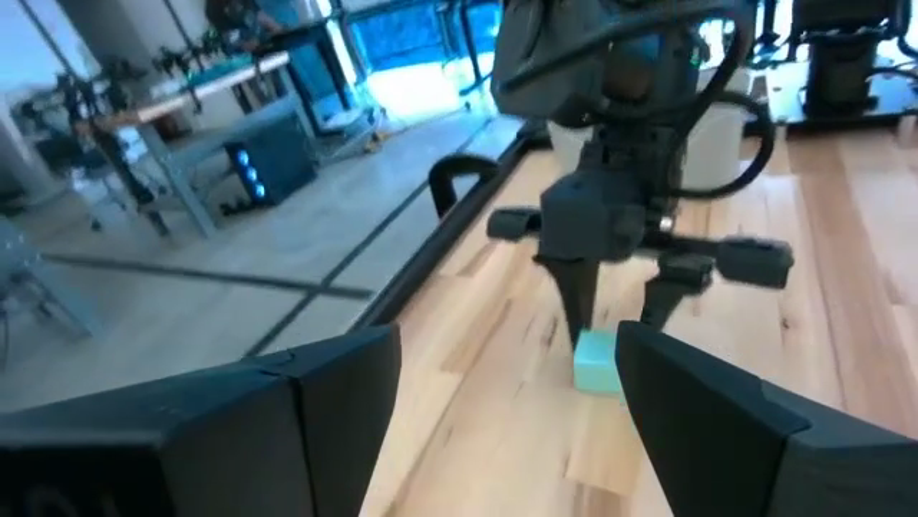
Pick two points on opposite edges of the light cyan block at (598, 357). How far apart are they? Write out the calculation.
Actual span ≈ 3.9 cm
Edges: (598, 332), (598, 392)
Span in the image = 392 - 332 = 60 px
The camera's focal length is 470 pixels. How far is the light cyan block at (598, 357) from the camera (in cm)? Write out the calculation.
Distance = focal length · actual span / span in the image = 470 · 3.9 / 60 = 30.6 cm
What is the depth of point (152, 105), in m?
2.677
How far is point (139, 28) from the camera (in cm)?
332.8
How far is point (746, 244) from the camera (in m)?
0.251
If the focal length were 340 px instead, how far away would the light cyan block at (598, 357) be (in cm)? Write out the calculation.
Distance = focal length · actual span / span in the image = 340 · 3.9 / 60 = 22.1 cm
